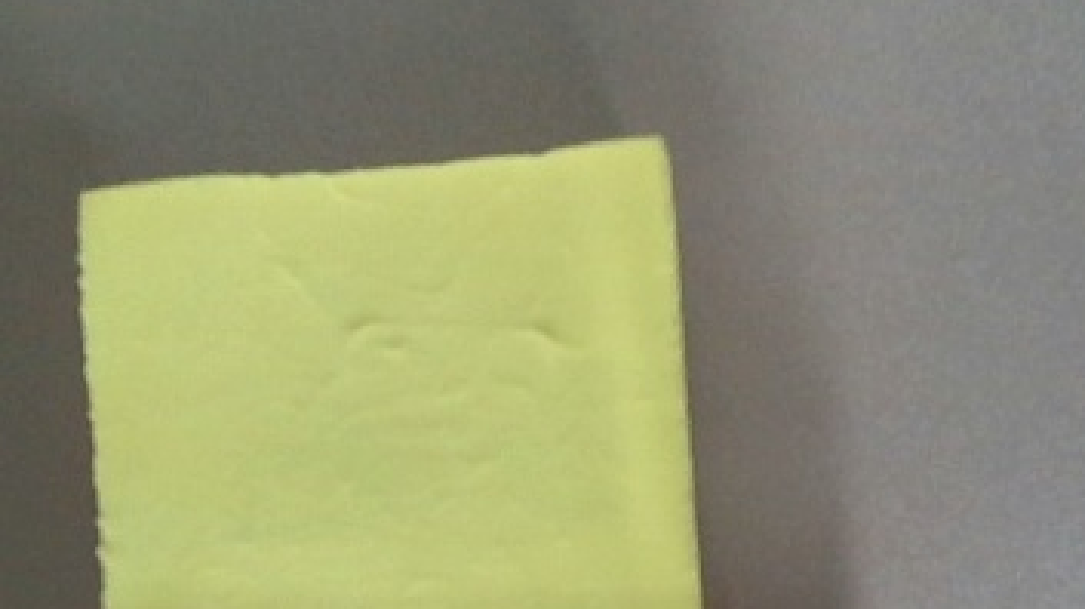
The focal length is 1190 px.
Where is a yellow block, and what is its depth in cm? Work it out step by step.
Pixel: (388, 395)
Opposite edges: (96, 463), (688, 423)
Span in the image = √((688 - 96)² + (463 - 423)²) = 593 px
Physical span ≈ 6.3 cm
Distance = focal length · physical span / span in the image = 1190 · 6.3 / 593 = 12.6 cm
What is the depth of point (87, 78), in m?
0.193
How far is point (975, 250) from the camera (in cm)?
17.4
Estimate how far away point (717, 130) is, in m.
0.179
